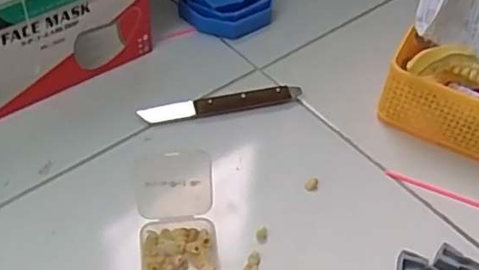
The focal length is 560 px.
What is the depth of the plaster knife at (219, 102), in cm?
52.1
